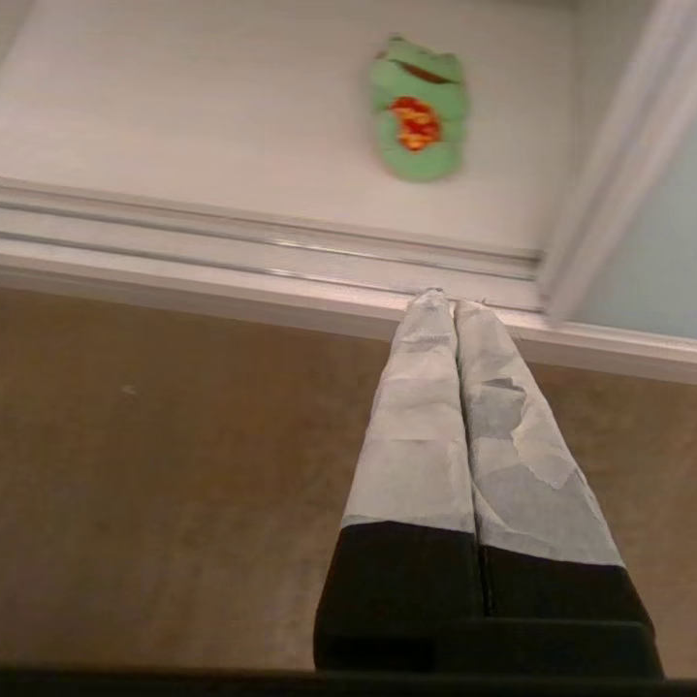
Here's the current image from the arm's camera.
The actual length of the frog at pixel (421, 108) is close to 16.6cm.
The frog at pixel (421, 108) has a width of 11.4cm.
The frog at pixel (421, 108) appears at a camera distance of 71.9cm.
